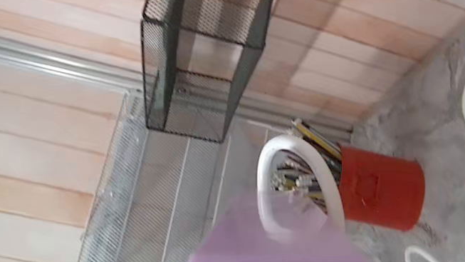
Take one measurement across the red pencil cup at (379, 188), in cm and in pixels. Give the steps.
True size ≈ 8.5 cm
Endpoints: (372, 223), (386, 156)
Size in pixels = √((386 − 372)² + (223 − 156)²) = 68 px
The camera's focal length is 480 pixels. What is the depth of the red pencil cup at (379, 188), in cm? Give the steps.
Depth = focal length × true size ÷ size in pixels = 480 × 8.5 ÷ 68 = 60.0 cm
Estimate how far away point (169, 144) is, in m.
0.826
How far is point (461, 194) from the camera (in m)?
0.553
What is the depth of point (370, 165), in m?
0.622
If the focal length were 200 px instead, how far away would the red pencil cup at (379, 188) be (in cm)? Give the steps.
Depth = focal length × true size ÷ size in pixels = 200 × 8.5 ÷ 68 = 25.0 cm
